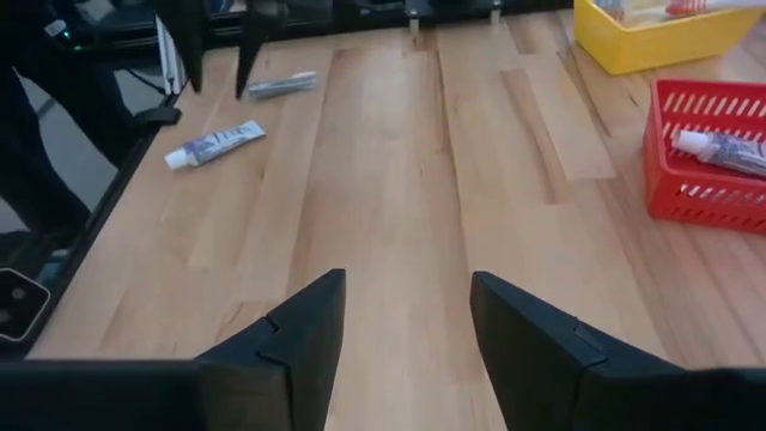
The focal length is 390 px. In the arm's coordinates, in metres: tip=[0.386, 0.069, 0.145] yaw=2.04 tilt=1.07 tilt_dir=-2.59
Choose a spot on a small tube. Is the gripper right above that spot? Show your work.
Small tube: pixel (722, 150)
Going straight down, the gripper lands at: (433, 419)
Gap right in the picture ~ 0.242 m
Gap up in the picture ~ 0.180 m
Picture right, in the arm's axes = (cos(yaw), sin(yaw)) = (cos(2.04), sin(2.04)) = (-0.452, 0.892)
Picture up, in the arm's axes = (-sin(yaw), cos(yaw)) = (-0.892, -0.452)
Move = gap right * picture right + gap up * picture up = 0.242 * (-0.452, 0.892) + 0.180 * (-0.892, -0.452) = (-0.270, 0.135) m
New position = tip + move = (0.386, 0.069) + (-0.270, 0.135) = (0.116, 0.204) m
Distance to move = sqrt((-0.270)**2 + 0.135**2) = 0.302 m
Lined up (within 0.02 m)? 0.302 >= 0.02, so no
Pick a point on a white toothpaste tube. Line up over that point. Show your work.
White toothpaste tube: pixel (204, 149)
Going straight down, the gripper lands at: (433, 419)
Gap right in the picture ~ -0.210 m
Gap up in the picture ~ 0.249 m
Picture right, in the arm's axes = (cos(yaw), sin(yaw)) = (cos(2.04), sin(2.04)) = (-0.452, 0.892)
Picture up, in the arm's axes = (-sin(yaw), cos(yaw)) = (-0.892, -0.452)
Move = gap right * picture right + gap up * picture up = -0.210 * (-0.452, 0.892) + 0.249 * (-0.892, -0.452) = (-0.127, -0.300) m
New position = tip + move = (0.386, 0.069) + (-0.127, -0.300) = (0.259, -0.231) m
Distance to move = sqrt((-0.127)**2 + (-0.300)**2) = 0.326 m
Lined up before moving (within 0.02 m)? 0.326 >= 0.02, so no
